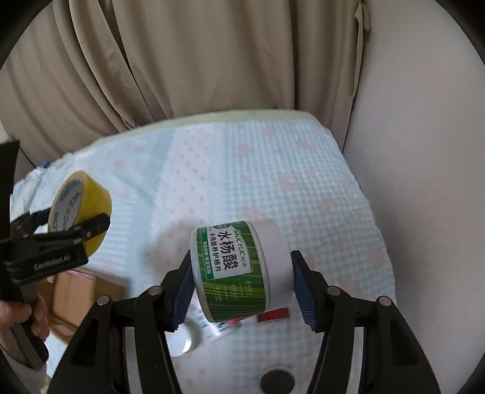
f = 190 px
need width of the green label
A) 32 millimeters B) 16 millimeters
Answer: A
